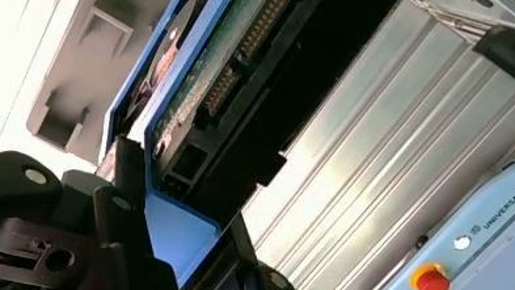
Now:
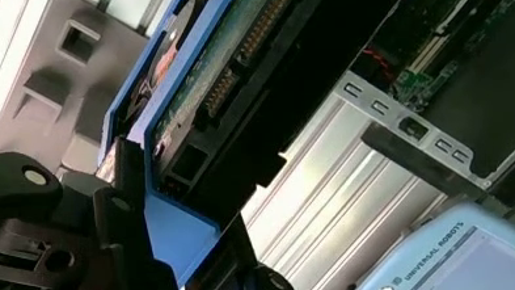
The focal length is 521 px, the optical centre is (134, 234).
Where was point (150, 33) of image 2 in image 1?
out of view
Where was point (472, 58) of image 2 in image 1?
out of view
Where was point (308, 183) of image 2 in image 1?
[382, 124]
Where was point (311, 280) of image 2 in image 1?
[377, 233]
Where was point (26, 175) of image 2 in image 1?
on the gripper
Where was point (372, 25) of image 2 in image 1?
moved
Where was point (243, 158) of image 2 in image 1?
moved
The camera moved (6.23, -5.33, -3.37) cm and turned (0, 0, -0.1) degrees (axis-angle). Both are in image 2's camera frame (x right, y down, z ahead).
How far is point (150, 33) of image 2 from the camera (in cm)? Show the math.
Same point in image 1: out of view, so can't triangulate
Depth ≈ 45.9 cm
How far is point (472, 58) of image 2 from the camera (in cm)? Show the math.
Same point in image 1: out of view, so can't triangulate
Depth ≈ 44.8 cm
